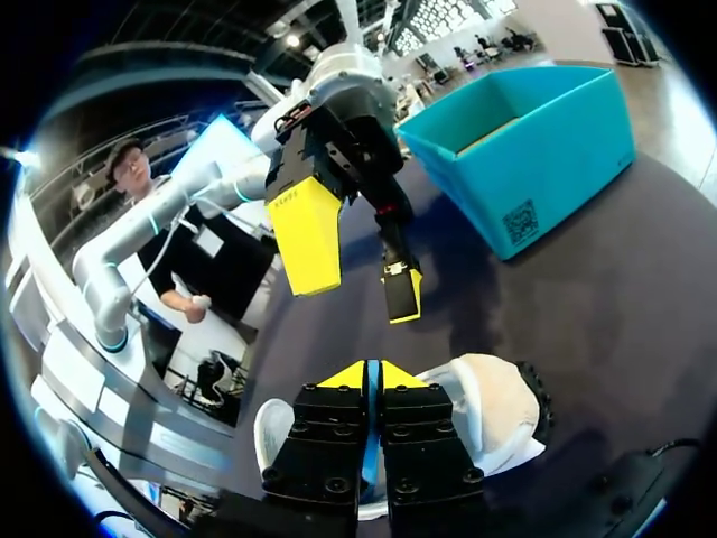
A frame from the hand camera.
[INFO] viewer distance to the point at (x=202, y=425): 54 cm.
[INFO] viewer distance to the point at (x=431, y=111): 42 cm.
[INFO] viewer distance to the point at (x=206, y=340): 230 cm.
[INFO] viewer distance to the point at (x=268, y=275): 92 cm.
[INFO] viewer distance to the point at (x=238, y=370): 197 cm.
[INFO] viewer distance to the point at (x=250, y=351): 280 cm.
